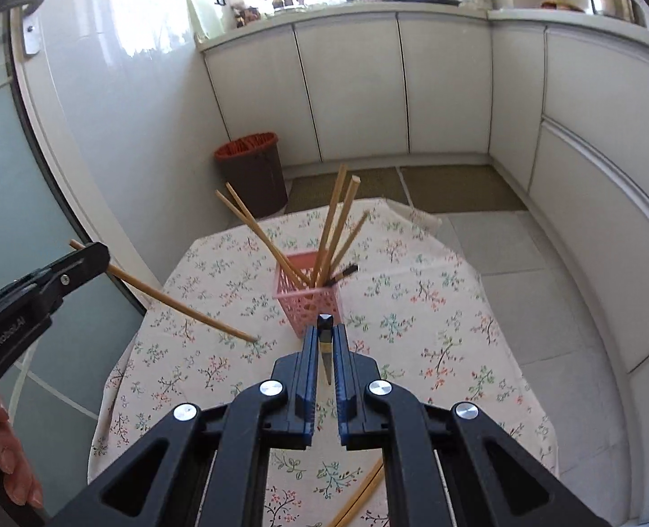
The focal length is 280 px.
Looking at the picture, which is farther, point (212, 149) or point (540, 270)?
point (212, 149)

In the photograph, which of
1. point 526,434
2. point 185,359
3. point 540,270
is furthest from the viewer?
point 540,270

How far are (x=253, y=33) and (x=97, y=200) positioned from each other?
0.905 meters

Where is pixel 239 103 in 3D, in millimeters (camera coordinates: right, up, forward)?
(-369, 694, 1020)

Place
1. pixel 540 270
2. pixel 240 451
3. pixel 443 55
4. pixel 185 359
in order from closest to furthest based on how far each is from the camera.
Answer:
pixel 240 451
pixel 185 359
pixel 540 270
pixel 443 55

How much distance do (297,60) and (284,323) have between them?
1.015 meters

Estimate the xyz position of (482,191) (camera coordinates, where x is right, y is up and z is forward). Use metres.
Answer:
(0.664, 0.306, 1.006)

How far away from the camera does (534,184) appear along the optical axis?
750 millimetres

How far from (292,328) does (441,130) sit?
1.102 meters

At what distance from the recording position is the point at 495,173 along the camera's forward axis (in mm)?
1083

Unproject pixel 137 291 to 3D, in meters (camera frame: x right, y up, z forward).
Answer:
(-0.387, -0.057, 0.479)

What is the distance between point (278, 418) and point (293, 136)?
123.9 cm

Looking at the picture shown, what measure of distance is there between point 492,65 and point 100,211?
139.4 cm

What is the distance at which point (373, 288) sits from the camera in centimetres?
43.0

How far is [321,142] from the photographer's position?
45.35 inches

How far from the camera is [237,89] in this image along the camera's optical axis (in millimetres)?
973

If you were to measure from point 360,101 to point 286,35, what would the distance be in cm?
41.8

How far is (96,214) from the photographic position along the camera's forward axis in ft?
1.228

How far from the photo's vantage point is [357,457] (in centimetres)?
25.7

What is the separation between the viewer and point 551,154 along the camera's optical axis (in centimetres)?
60.4

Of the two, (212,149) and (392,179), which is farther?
(392,179)

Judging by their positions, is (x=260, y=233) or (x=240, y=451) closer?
(x=240, y=451)

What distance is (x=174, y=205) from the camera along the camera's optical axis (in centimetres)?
78.0
